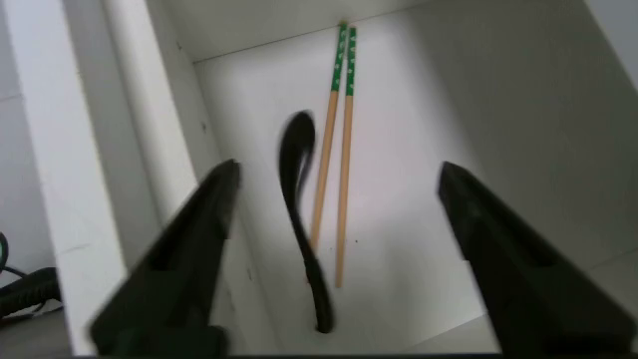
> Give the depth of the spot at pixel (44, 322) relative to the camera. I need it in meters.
0.392 m
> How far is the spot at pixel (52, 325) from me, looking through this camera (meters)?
0.389 m
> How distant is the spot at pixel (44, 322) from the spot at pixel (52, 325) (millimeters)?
12 mm
